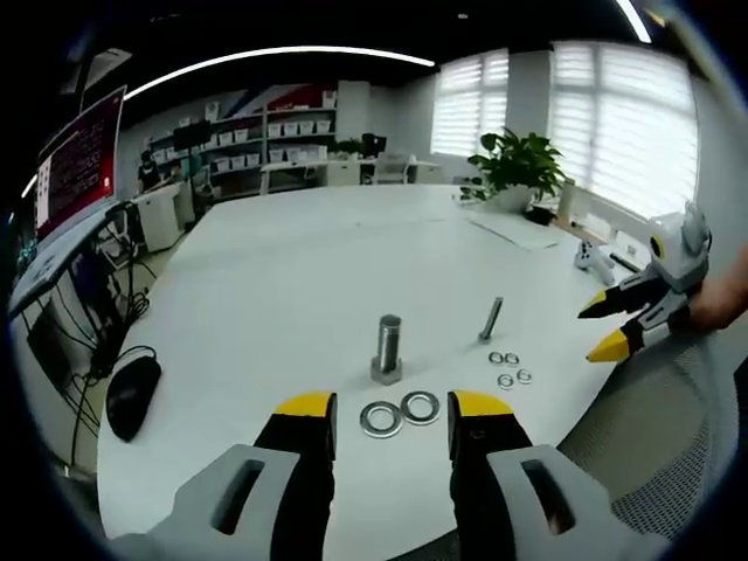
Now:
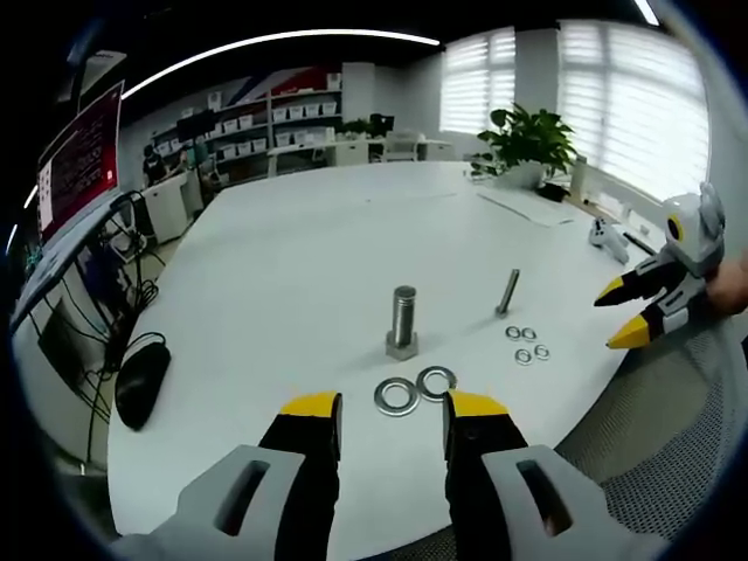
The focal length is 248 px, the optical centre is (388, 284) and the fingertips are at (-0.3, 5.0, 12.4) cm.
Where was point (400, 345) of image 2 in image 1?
[385, 370]
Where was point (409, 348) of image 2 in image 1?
[394, 374]
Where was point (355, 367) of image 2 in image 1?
[342, 390]
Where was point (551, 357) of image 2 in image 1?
[533, 380]
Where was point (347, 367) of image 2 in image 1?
[334, 389]
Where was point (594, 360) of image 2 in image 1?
[575, 379]
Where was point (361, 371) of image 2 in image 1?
[348, 392]
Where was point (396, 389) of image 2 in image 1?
[381, 412]
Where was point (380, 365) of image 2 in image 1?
[365, 388]
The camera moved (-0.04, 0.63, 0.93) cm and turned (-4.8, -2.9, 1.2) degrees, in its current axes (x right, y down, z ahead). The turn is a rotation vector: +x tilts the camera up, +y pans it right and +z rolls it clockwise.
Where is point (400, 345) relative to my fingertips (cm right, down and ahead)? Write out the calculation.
Match in image 1: (385, 370)
Lens distortion: small
Corrected for the turn = (385, 370) rotated by (4.8, 2.9, -1.2) degrees = (399, 347)
Shift in y = 347 − 345 = 2 px, too small to triangulate
Estimated depth ≈ 21.7 cm
Right of the camera ≈ 1.1 cm
Down from the camera ≈ 5.5 cm
Offset = (right, down, depth) − fingertips = (1.1, 5.5, 21.7) − (-0.3, 5.0, 12.4) = (1.4, 0.5, 9.3) cm
Between the fingers? no
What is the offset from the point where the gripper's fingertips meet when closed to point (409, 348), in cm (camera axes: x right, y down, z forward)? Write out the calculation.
Match in image 1: (394, 374)
Lens distortion: small
Corrected for the turn = (394, 374) rotated by (4.8, 2.9, -1.2) degrees = (408, 351)
Shift in y = 351 − 348 = 3 px, too small to triangulate
Estimated depth ≈ 21.9 cm
Right of the camera ≈ 1.9 cm
Down from the camera ≈ 5.9 cm
Offset = (right, down, depth) − fingertips = (1.9, 5.9, 21.9) − (-0.3, 5.0, 12.4) = (2.2, 0.9, 9.5) cm
Between the fingers? no
